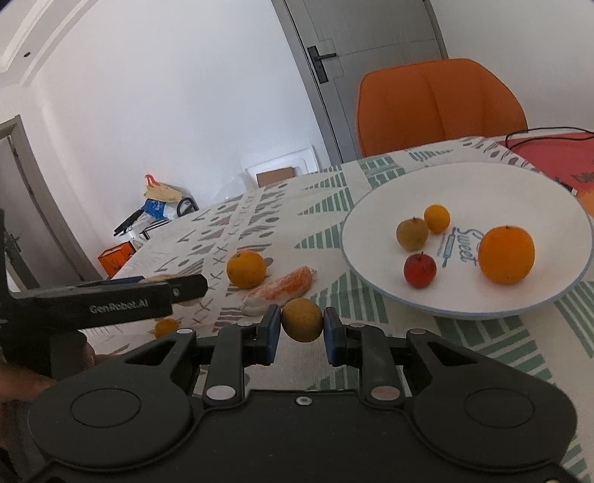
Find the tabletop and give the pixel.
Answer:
(228, 230)

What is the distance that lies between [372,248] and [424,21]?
168.7cm

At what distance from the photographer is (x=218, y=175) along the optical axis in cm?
179.8

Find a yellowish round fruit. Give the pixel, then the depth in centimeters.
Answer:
[302,319], 12.3 centimeters

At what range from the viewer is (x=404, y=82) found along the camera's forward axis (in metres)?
0.61

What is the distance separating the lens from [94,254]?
218.0cm

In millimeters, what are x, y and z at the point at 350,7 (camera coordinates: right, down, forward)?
(289, -1310, 1139)

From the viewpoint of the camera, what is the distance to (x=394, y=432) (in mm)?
43

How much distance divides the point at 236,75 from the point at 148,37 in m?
0.74

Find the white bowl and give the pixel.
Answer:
(464,184)

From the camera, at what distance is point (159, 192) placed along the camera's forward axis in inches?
69.74

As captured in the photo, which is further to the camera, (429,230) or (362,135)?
(362,135)

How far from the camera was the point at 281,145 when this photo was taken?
164.8 centimetres

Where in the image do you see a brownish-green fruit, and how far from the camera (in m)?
[412,233], 0.210 m

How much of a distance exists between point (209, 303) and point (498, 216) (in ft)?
0.95

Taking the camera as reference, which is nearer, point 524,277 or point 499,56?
point 524,277

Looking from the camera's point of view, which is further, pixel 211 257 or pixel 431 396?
pixel 211 257

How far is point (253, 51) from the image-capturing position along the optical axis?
1.35 m

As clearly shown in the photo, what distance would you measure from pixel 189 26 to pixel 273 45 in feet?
1.89

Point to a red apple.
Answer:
(419,270)

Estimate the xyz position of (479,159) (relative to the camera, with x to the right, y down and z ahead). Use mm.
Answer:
(256, -118, 323)

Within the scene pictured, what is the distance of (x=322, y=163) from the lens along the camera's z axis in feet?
5.50
